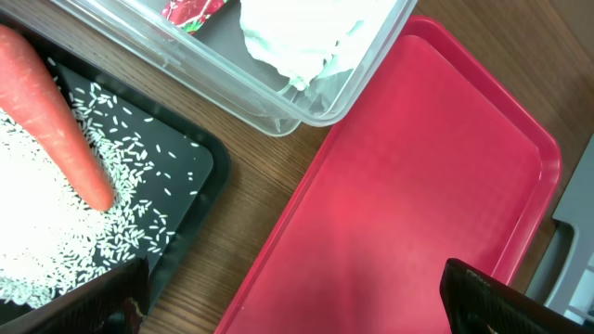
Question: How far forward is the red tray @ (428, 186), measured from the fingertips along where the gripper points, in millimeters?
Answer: 215

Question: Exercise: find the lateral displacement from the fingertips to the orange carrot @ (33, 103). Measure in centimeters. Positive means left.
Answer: +16.5

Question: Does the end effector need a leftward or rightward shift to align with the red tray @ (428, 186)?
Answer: right

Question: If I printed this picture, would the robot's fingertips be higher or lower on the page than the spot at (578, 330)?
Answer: higher

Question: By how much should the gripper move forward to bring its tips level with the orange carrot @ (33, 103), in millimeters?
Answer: 114

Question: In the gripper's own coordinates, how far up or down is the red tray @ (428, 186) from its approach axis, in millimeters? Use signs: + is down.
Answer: +89

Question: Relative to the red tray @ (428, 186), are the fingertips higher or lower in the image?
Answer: lower

